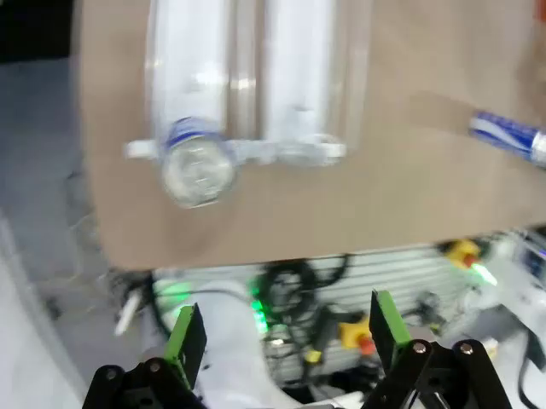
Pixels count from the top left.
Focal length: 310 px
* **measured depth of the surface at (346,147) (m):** 0.382
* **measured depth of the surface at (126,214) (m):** 0.340
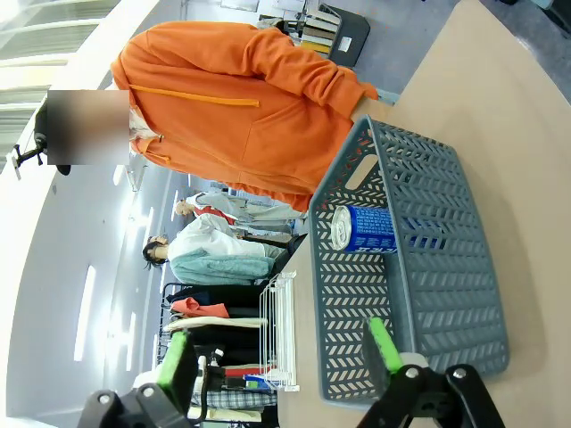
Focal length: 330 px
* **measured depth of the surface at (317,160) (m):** 0.728
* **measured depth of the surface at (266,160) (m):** 0.721
